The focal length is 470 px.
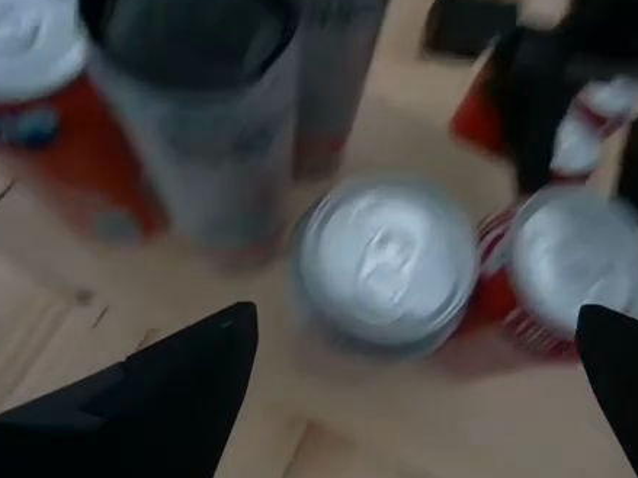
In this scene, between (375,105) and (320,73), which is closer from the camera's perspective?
(320,73)

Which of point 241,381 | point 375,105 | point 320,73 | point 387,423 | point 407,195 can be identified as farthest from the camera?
point 375,105

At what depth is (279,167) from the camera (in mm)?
168

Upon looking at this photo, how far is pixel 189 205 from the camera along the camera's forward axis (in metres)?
0.179

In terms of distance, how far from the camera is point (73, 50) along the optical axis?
160 mm

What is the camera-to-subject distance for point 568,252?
0.494 ft

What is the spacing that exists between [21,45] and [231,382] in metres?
0.132

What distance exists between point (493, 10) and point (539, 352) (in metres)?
0.133

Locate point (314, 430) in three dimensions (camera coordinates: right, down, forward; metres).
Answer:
(-0.003, 0.151, 0.370)

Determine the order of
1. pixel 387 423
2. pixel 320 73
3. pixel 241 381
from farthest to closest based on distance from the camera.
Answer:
pixel 387 423, pixel 320 73, pixel 241 381

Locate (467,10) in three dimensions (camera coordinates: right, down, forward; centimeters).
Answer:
(5.9, -9.1, 18.2)

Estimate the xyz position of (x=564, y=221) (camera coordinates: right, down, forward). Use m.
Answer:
(0.086, -0.006, 0.155)

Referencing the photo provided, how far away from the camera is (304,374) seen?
0.244 m

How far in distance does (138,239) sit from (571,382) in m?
0.251

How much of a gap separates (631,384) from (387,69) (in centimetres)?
47.2

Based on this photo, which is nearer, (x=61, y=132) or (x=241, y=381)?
(x=241, y=381)

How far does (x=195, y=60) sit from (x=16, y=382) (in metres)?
0.344

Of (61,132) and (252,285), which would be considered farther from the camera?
(252,285)

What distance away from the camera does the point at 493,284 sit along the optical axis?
15.5cm

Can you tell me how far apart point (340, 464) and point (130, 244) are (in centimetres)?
23.4

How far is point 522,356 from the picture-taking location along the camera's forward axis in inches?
6.19

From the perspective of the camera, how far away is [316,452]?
36.5cm

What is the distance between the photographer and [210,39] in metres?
0.127
